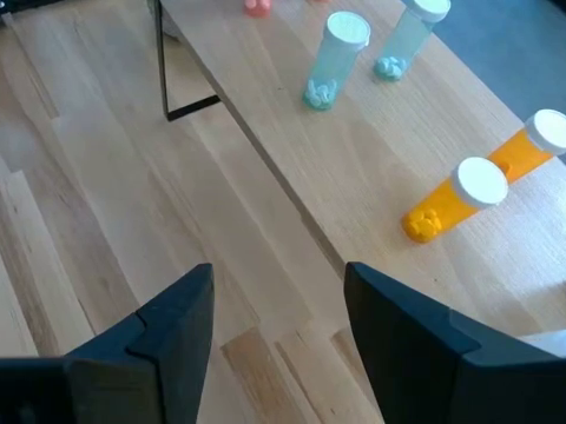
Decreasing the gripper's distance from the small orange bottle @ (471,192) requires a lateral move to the right.
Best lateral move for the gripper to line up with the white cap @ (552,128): right.
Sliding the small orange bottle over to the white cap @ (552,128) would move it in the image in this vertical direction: up.
